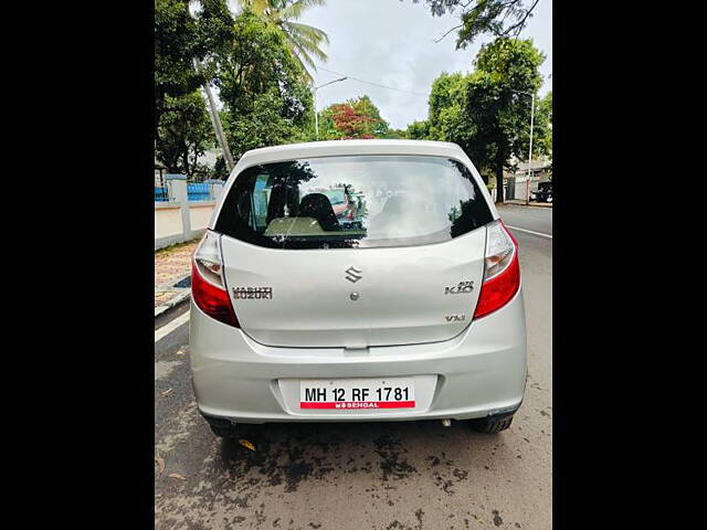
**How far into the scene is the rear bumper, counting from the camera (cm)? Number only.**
211

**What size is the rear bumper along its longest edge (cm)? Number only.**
145

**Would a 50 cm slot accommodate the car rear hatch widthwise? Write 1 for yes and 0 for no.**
0

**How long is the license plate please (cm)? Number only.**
50

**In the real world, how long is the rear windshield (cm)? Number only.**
126

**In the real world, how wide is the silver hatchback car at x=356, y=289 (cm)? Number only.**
145

